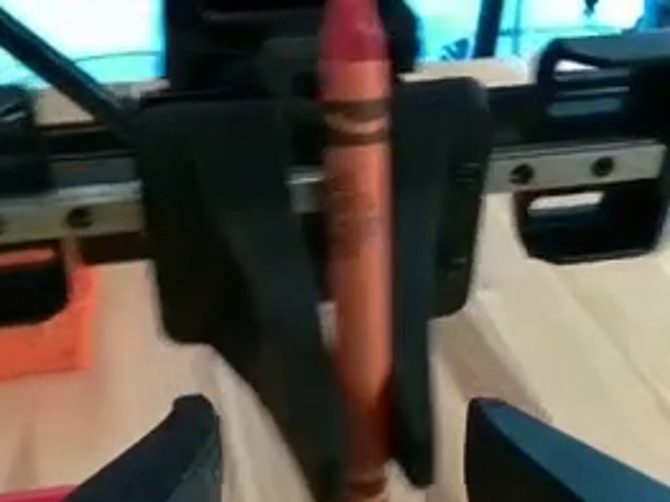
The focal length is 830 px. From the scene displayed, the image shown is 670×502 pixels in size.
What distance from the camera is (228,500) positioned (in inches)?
15.78

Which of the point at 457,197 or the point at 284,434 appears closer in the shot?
the point at 284,434

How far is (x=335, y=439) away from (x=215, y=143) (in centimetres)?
6.3

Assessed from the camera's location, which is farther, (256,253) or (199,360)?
(199,360)

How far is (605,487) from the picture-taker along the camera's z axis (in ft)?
0.26

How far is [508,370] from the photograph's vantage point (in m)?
0.49

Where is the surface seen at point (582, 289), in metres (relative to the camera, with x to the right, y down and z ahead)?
(0.163, 0.026, 0.559)

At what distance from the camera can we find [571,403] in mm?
472

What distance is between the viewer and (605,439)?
45.0 centimetres

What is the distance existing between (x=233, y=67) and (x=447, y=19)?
2.99 m

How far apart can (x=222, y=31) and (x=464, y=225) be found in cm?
6.9

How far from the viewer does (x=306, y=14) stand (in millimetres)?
190

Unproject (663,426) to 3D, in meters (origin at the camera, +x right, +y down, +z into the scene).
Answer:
(0.180, 0.097, 0.462)

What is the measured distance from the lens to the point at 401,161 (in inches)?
6.47

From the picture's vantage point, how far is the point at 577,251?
21.9 centimetres

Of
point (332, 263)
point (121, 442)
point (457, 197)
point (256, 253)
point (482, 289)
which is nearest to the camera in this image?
point (332, 263)

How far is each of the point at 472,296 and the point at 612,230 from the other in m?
0.33

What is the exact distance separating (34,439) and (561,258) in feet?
1.03

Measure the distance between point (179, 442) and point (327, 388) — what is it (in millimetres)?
49

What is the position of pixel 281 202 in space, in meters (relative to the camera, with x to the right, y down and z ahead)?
(-0.010, -0.009, 0.158)

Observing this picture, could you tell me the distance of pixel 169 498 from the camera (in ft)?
0.24

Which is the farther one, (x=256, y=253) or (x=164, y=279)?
(x=164, y=279)

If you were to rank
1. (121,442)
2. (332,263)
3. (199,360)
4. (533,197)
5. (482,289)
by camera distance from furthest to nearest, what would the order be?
(482,289), (199,360), (121,442), (533,197), (332,263)
